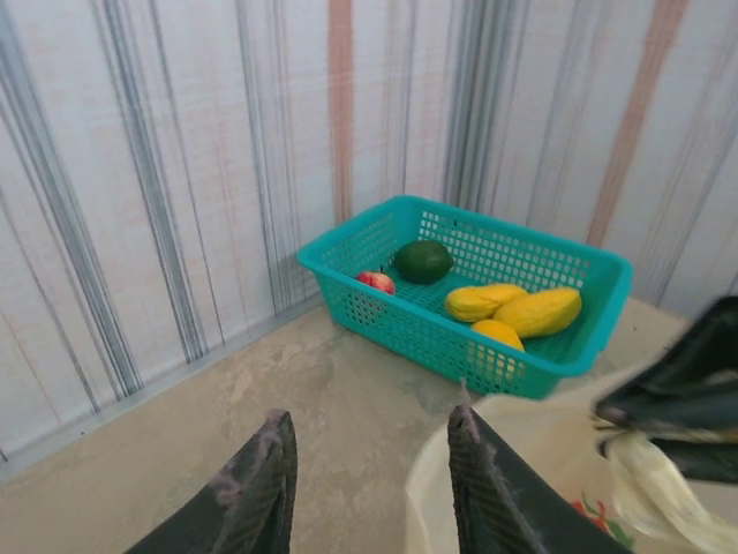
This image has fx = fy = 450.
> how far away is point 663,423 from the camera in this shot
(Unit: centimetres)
Depth: 10.2cm.
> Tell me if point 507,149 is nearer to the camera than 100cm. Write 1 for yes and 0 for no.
1
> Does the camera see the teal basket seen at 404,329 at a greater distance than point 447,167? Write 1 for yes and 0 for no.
0
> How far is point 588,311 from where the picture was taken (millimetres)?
It's about 568mm away.
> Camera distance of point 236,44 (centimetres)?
The camera is 46.6cm from point 236,44.
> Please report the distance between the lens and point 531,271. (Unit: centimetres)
63.1cm.
